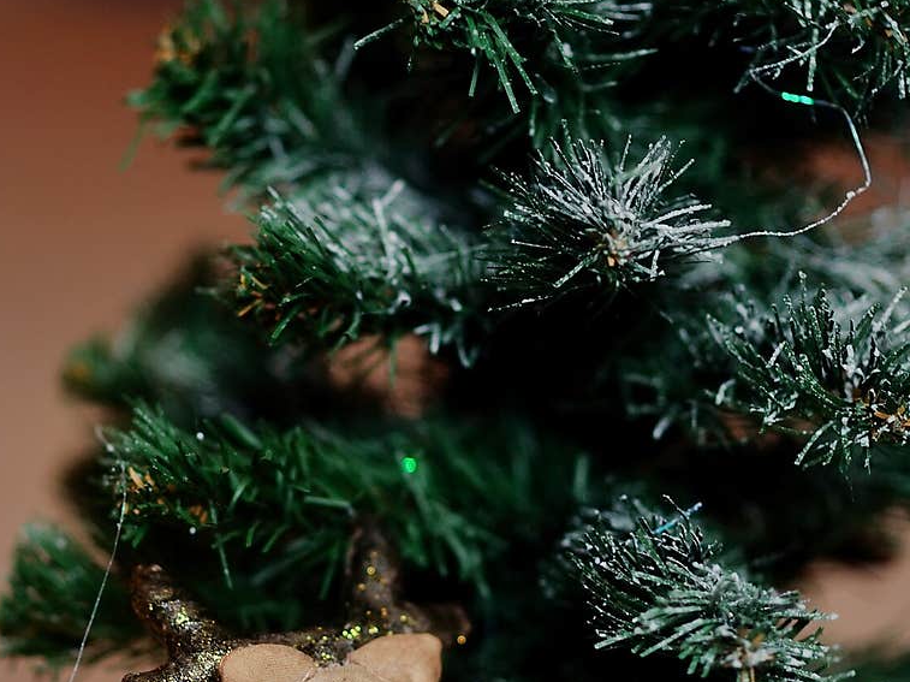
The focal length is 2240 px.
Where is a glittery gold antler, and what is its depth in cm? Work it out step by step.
Position in the image: (316, 641)
Edge pixels: (120, 681), (459, 609)
Size in pixels = √((459 - 120)² + (681 - 609)²) = 347 px
Actual size ≈ 7.6 cm
Depth = focal length · actual size / size in pixels = 2240 · 7.6 / 347 = 49.1 cm
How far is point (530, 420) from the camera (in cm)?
55.4
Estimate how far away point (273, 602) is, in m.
0.540
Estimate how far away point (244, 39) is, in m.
0.536
